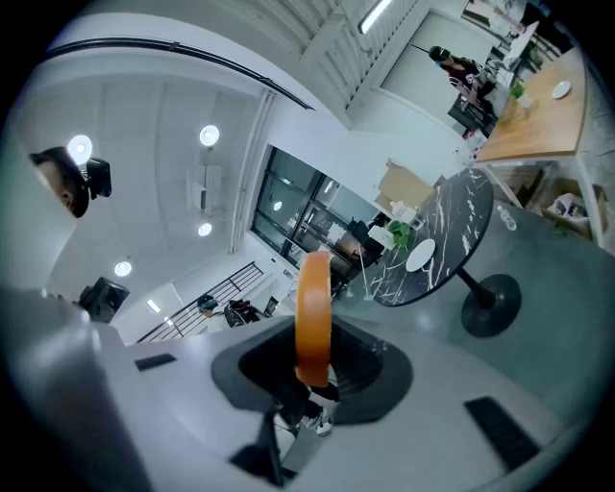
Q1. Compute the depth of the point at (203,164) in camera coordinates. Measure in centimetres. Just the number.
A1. 319.5

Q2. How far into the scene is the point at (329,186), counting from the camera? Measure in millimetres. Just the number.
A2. 3918

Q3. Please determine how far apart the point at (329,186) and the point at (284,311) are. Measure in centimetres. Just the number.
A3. 479.4

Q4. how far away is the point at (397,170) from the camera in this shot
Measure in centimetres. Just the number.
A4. 263.3

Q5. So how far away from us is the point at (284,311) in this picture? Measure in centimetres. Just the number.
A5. 540.2

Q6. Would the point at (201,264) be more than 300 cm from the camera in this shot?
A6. Yes

